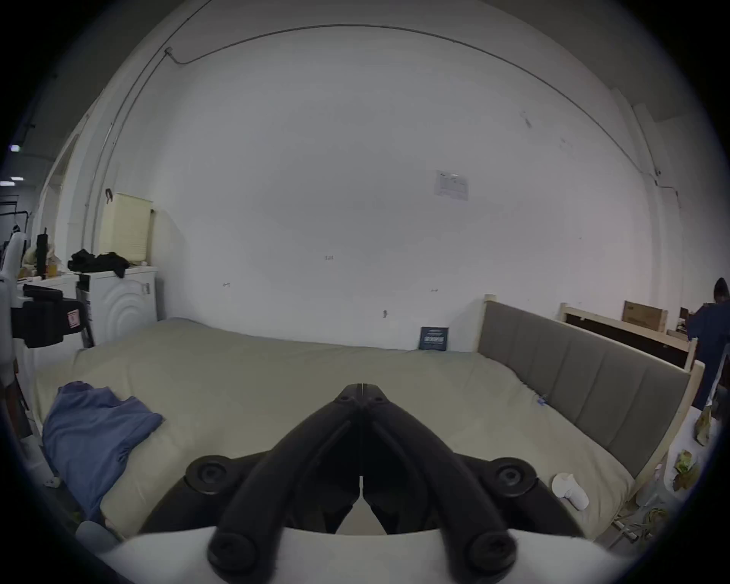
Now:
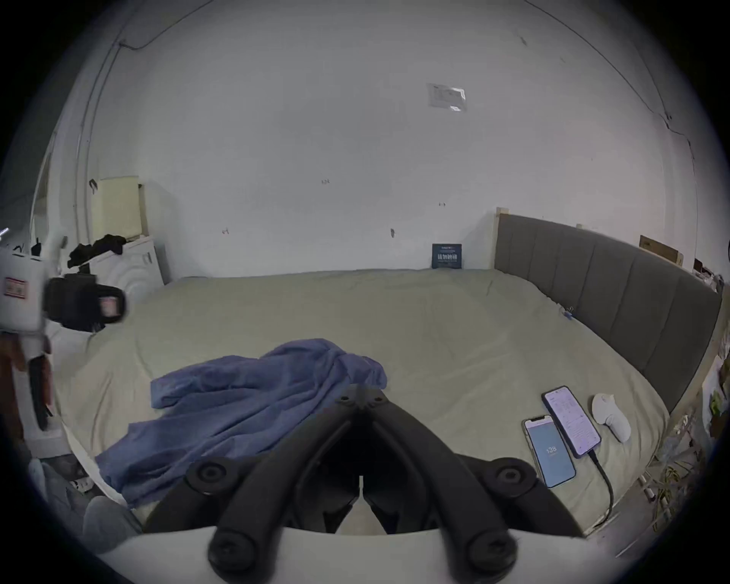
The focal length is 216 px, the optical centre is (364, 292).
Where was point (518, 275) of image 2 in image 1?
[499, 360]
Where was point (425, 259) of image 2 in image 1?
[413, 340]
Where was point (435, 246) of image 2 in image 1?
[423, 329]
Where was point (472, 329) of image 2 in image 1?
[450, 417]
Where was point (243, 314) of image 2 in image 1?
[239, 378]
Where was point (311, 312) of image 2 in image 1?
[304, 388]
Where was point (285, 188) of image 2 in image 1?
[290, 256]
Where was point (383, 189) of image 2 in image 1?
[381, 271]
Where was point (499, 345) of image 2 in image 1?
[473, 433]
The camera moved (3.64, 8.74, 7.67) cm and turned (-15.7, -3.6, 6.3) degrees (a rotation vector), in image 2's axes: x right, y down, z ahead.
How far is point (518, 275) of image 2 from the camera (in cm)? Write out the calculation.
Same point in image 1: (499, 360)
Lens distortion: too large to triangulate
Estimated depth ≈ 84.0 cm
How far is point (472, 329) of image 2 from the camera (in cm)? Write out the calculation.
Same point in image 1: (450, 417)
Lens distortion: too large to triangulate
Estimated depth ≈ 54.3 cm
